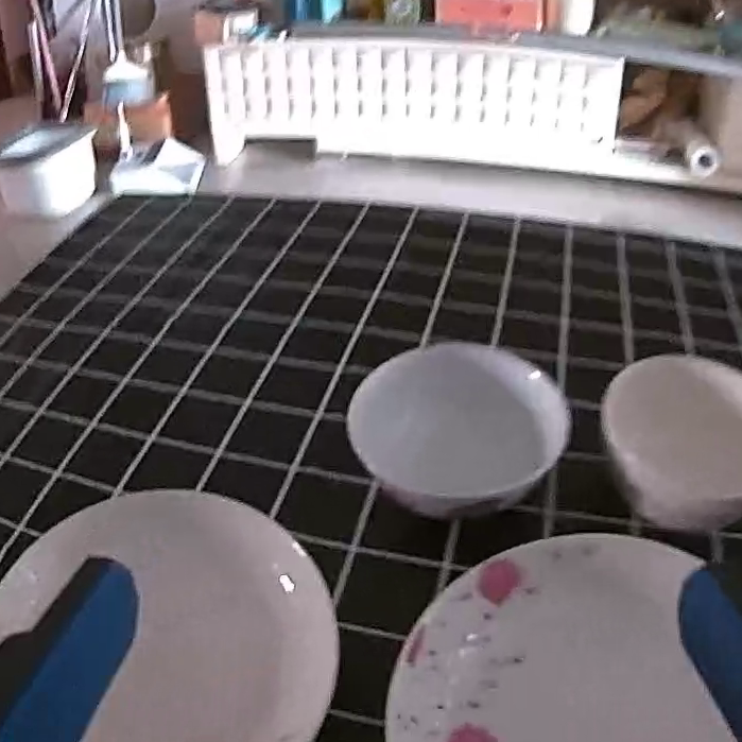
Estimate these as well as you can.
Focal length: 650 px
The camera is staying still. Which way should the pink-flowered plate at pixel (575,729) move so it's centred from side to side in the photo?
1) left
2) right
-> 1) left
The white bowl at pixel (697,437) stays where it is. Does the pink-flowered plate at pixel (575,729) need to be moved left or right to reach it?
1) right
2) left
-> 1) right
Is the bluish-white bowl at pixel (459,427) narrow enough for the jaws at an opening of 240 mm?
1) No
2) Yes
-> 2) Yes
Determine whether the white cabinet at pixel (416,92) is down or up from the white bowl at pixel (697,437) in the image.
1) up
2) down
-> 1) up
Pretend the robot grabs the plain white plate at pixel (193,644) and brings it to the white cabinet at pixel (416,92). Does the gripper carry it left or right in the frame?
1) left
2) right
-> 2) right
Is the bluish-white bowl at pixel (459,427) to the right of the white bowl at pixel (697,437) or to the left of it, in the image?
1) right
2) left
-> 2) left
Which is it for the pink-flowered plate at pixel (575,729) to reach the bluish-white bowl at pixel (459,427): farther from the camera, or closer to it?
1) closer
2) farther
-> 2) farther
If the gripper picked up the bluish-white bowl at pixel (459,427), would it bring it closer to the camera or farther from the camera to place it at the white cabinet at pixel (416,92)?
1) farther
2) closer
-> 1) farther
